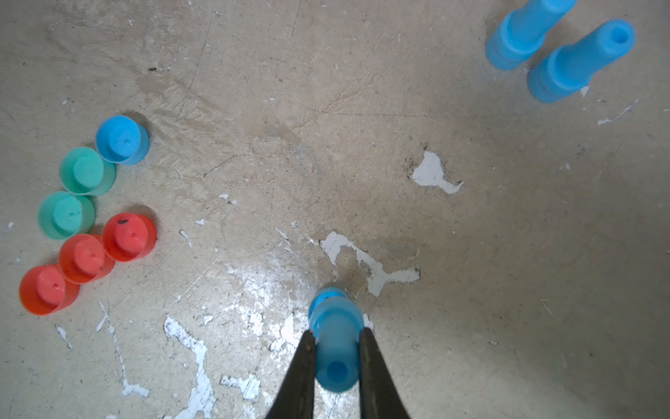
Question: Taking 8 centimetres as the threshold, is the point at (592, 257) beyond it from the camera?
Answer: yes

